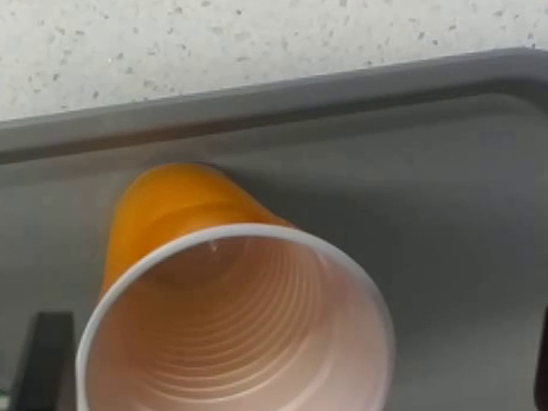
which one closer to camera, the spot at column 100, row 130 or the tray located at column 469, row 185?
the spot at column 100, row 130

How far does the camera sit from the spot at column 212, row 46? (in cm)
33.4 centimetres

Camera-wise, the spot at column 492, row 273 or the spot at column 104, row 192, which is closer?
the spot at column 104, row 192

